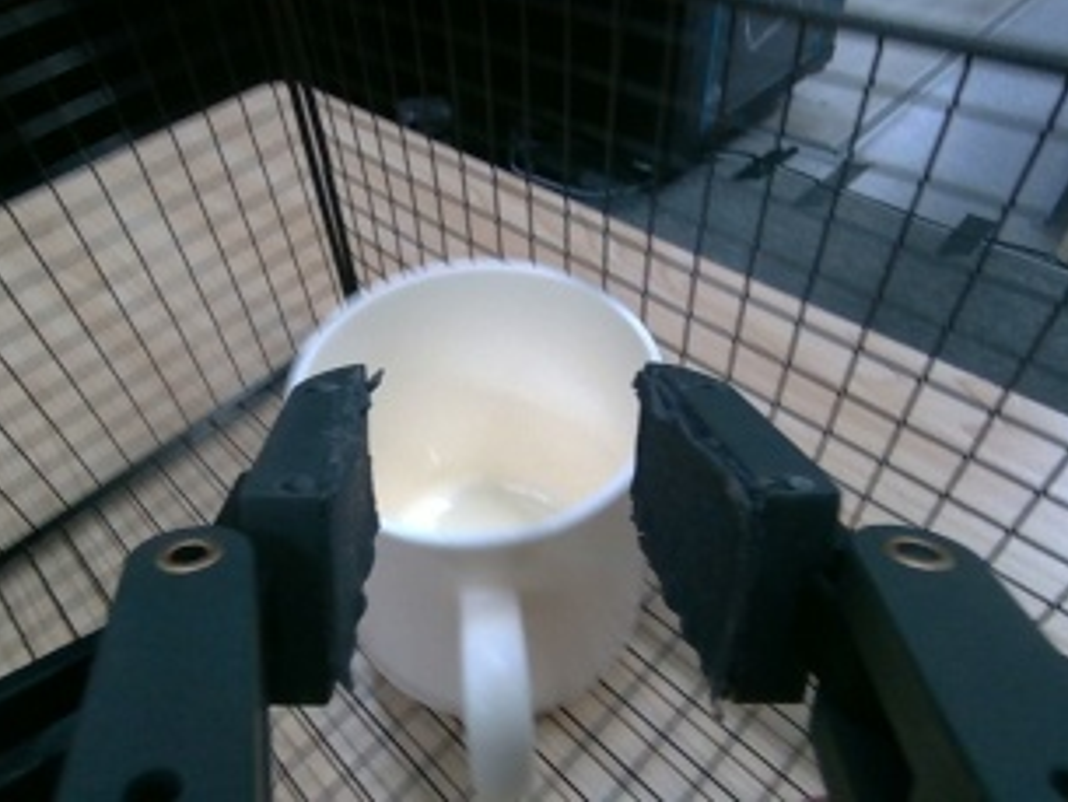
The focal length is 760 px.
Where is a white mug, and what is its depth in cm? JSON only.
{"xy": [509, 351], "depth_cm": 20.3}
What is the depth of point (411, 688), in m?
0.183
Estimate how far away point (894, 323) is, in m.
1.062
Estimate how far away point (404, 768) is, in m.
0.199
